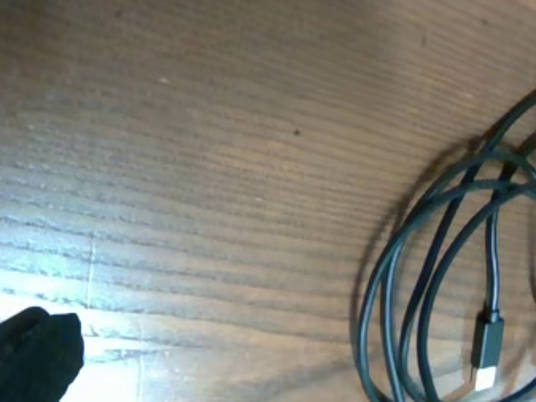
Measure the sideways offset of the plug at 489,332 from the jaws. Report lengths in centimeters. Leave out the unit. Use signs: + is left.
-9.6

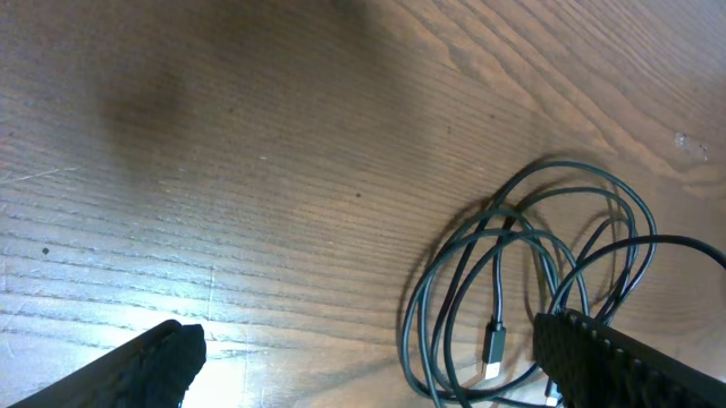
Measure the sideways offset of the plug at 495,338 from the jaws. Report lengths in centimeters. Leave out the unit. Use signs: + is left.
-9.6

